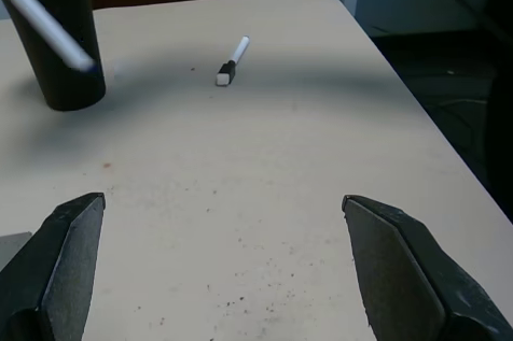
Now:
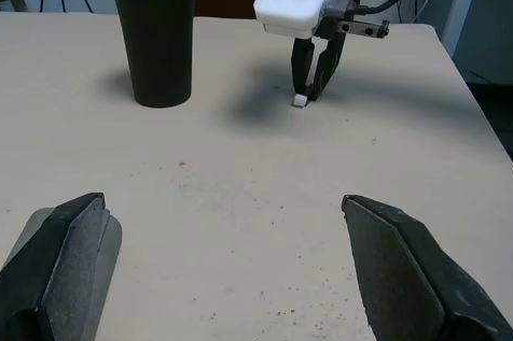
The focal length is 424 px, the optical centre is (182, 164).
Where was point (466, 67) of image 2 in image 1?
[367, 22]
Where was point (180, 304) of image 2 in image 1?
[126, 317]
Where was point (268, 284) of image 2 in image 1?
[214, 275]
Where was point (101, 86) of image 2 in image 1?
[9, 96]
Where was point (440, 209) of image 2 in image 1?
[365, 165]
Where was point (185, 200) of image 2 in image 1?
[116, 204]
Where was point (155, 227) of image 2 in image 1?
hidden
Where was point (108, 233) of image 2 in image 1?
hidden
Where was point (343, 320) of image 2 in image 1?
[292, 296]
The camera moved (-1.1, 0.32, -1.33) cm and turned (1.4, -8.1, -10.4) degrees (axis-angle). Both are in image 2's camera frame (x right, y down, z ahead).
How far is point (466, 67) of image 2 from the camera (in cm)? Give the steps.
In image 1: (367, 22)
Lens distortion: small
Without the rotation = (367, 22) rotated by (-1.4, 8.1, 10.4) degrees = (466, 66)
Parallax in y = 66 - 67 = -1 px, too small to triangulate
Depth by eye ≈ 182.6 cm
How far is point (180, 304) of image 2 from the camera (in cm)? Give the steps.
In image 1: (126, 317)
Lens distortion: small
Without the rotation = (126, 317) rotated by (-1.4, 8.1, 10.4) degrees = (158, 319)
Parallax in x = 158 - 180 = -22 px
Pixels from centre = 158 - 182 = -24 px
Depth = (focal length * move right - pixels from centre * move ahead) / parallax = (424 * (-1.1) - (-24) * (-1.33)) / (-22) = (-466.4 - 31.92) / (-22) = -498.32 / (-22) = 22.7 cm
